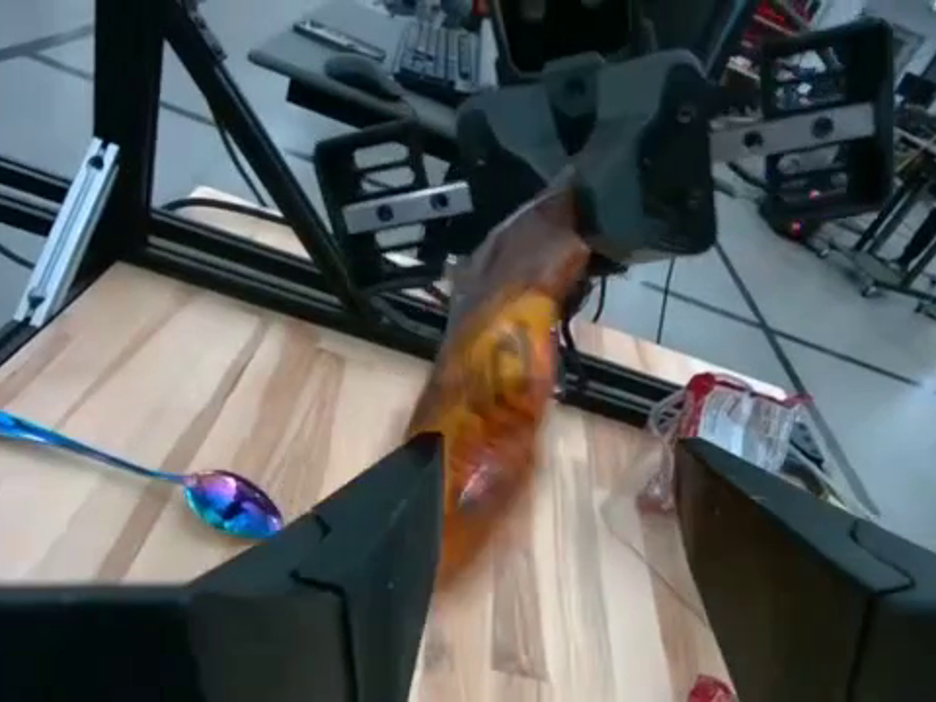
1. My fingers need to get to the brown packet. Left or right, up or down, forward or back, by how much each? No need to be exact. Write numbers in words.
Left: one centimetre, up: zero centimetres, forward: two centimetres.
